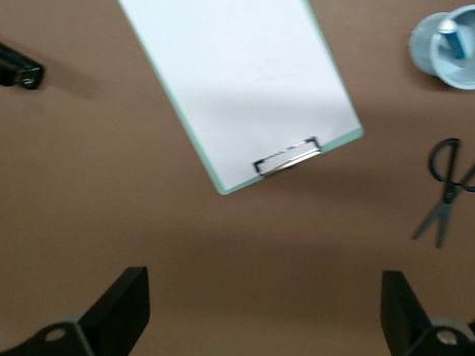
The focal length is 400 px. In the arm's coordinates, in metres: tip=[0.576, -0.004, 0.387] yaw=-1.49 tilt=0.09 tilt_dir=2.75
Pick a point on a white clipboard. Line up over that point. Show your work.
White clipboard: pixel (223, 21)
Going straight down, the gripper lands at: (295, 123)
Gap right in the picture ≈ -0.093 m
Gap up in the picture ≈ 0.137 m
Picture right, in the arm's axes = (cos(yaw), sin(yaw)) = (cos(-1.49), sin(-1.49)) = (0.081, -0.997)
Picture up, in the arm's axes = (-sin(yaw), cos(yaw)) = (0.997, 0.081)
Move = gap right · picture right + gap up · picture up = -0.093 · (0.081, -0.997) + 0.137 · (0.997, 0.081) = (0.129, 0.104) m
Goal = tip + move = (0.576, -0.004) + (0.129, 0.104) = (0.705, 0.100) m
Length of the move = √(0.129² + 0.104²) = 0.166 m
Already lined up (within 0.02 m)? 0.166 ≥ 0.02, so no
